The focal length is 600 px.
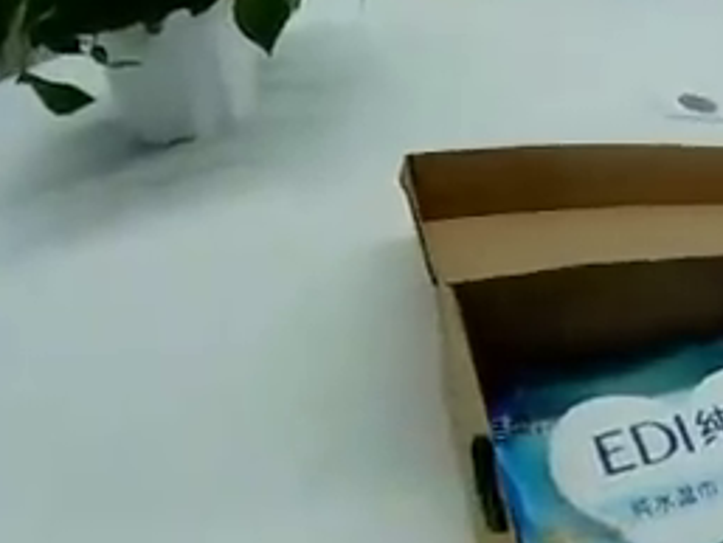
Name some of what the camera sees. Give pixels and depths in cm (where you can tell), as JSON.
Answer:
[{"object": "white tabletop", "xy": [37, 434], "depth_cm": 29.9}, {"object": "shoe box", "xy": [713, 234]}]

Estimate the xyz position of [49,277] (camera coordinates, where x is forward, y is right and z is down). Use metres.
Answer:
(0.414, -0.244, -0.007)

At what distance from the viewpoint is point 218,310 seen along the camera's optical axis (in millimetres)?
345

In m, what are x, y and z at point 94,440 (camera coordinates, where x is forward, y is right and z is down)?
(0.288, -0.149, 0.080)

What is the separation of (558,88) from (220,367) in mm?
401

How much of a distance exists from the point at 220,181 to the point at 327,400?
24.6cm

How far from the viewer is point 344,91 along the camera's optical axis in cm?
56.6

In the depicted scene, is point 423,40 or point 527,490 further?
point 423,40

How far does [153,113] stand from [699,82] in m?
0.54

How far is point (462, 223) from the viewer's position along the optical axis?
1.052 ft

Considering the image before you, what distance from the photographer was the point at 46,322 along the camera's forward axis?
37.3cm

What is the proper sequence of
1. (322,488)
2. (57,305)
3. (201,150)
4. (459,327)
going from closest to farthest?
(459,327), (322,488), (57,305), (201,150)

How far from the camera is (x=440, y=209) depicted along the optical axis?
0.34 meters

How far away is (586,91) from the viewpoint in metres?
0.52

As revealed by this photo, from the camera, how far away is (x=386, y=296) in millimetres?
330

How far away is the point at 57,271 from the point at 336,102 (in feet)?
0.94

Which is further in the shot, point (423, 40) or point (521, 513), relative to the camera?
point (423, 40)

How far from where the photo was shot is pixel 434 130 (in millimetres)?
478
